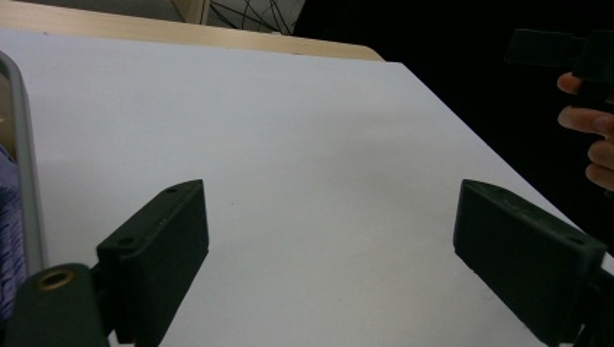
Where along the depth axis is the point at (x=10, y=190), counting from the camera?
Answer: It's roughly 169 mm from the lens.
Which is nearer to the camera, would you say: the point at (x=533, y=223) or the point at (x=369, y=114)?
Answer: Going with the point at (x=533, y=223).
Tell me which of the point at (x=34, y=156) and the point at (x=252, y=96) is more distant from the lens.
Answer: The point at (x=252, y=96) is further away.
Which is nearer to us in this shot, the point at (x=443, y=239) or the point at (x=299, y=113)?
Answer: Should be the point at (x=443, y=239).
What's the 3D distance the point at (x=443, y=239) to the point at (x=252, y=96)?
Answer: Roughly 281 mm in a straight line.
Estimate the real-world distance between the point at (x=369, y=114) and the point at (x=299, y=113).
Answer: I get 128 mm.
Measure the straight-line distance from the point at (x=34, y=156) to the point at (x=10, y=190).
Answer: Roughly 47 mm in a straight line.
